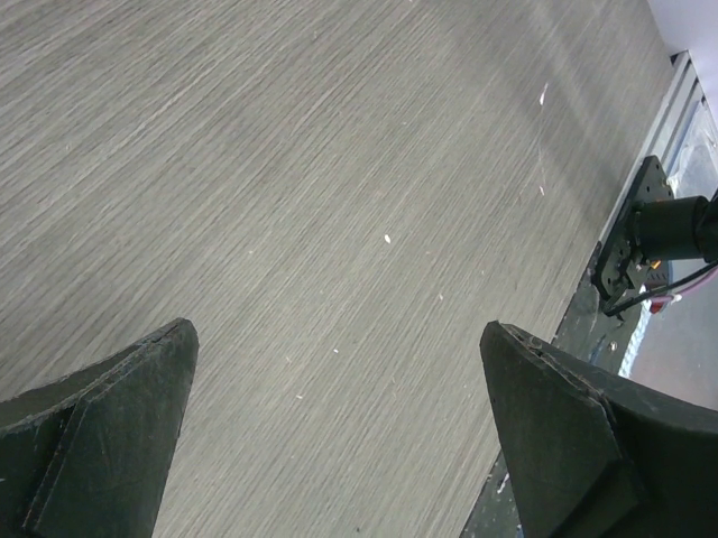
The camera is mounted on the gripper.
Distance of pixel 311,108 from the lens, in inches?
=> 11.3 inches
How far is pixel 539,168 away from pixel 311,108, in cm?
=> 23.3 centimeters
